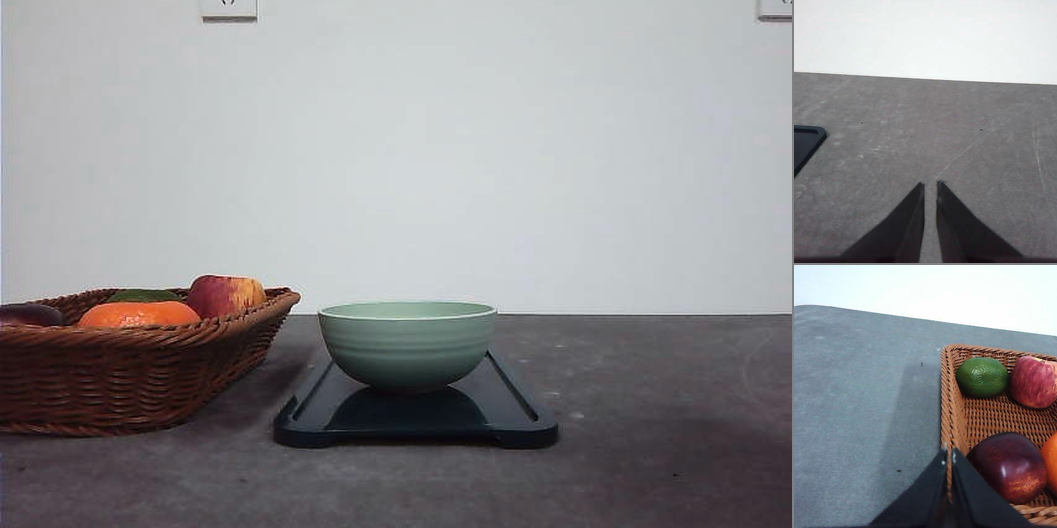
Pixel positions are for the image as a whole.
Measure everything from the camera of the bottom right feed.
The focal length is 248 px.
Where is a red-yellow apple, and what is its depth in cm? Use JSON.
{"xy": [1037, 381], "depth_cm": 33.1}
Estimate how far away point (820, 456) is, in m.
0.26
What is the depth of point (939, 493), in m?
0.09
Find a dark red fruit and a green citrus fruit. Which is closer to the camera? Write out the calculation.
Dark red fruit: at (1010, 465), depth ≈ 19.4 cm
Green citrus fruit: at (982, 377), depth ≈ 34.3 cm
Comparison: 19.4 < 34.3
Closer: dark red fruit
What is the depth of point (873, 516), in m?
0.21
